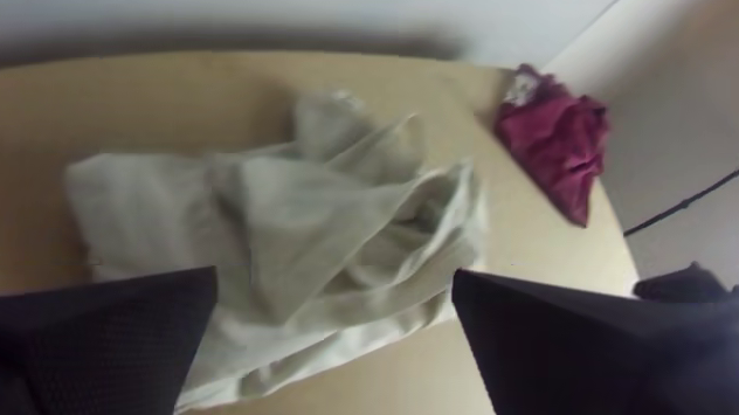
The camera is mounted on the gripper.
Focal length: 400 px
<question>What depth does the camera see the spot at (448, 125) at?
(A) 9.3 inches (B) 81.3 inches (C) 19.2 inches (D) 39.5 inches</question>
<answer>C</answer>
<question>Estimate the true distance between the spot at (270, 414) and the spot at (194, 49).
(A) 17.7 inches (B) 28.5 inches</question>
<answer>A</answer>
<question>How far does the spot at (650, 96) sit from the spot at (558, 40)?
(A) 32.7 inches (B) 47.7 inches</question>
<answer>A</answer>
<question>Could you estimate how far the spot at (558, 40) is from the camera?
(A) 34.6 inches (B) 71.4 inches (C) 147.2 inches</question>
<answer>A</answer>
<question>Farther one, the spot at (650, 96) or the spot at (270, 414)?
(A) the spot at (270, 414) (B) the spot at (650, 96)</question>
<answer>B</answer>
